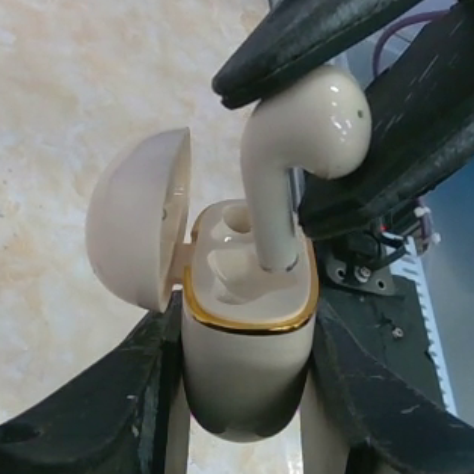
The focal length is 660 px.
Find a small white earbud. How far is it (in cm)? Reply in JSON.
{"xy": [305, 132], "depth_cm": 8.5}
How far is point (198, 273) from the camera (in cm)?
10.8
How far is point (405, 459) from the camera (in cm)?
6.4
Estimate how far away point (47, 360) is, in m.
0.357
